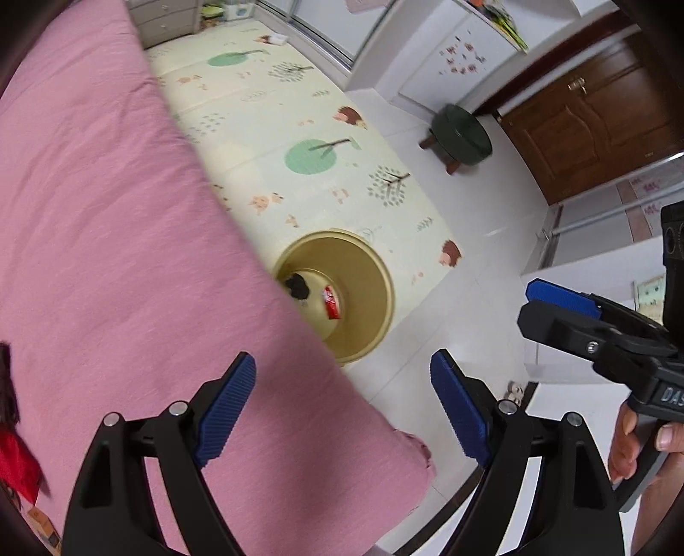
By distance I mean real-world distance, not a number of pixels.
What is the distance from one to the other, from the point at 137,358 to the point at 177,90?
1.086 meters

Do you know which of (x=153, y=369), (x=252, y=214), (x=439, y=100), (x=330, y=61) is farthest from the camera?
(x=439, y=100)

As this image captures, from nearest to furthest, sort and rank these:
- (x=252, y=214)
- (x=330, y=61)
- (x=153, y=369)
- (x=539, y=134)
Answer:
(x=153, y=369), (x=252, y=214), (x=330, y=61), (x=539, y=134)

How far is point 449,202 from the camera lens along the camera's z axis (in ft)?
3.628

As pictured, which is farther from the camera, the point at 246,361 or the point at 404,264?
the point at 404,264

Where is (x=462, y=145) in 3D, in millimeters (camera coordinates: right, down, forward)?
(521, -614, 949)

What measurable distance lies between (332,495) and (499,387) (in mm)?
1205

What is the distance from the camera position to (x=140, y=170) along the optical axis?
0.202 m

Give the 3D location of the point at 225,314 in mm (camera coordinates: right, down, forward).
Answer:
(-105, 25, 221)

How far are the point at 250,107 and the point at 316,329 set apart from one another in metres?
0.853

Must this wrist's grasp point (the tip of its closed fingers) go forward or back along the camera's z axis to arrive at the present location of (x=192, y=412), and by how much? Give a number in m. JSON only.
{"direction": "back", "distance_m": 0.061}

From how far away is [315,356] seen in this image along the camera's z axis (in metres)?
0.250

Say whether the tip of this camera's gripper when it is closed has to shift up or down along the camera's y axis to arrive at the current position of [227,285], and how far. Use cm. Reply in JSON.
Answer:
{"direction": "up", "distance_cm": 3.6}

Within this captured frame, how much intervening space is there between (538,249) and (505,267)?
44.6cm

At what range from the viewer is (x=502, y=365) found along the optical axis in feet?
3.621

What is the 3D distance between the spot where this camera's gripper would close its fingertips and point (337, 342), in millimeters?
581

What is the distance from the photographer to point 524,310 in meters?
0.096

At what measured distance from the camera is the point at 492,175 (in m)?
1.337

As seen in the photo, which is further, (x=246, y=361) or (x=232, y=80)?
(x=232, y=80)

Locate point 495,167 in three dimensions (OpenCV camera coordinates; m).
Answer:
(0.996, -0.776, 1.384)

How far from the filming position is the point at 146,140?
20.9cm

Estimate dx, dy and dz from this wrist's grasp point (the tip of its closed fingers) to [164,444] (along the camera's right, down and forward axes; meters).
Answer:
(-0.050, 0.010, -0.078)

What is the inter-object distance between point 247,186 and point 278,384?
0.701 m

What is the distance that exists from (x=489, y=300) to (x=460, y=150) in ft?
2.304

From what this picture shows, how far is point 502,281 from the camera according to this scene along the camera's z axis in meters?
1.184

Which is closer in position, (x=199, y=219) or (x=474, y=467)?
(x=199, y=219)

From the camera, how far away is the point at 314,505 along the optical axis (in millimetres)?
202
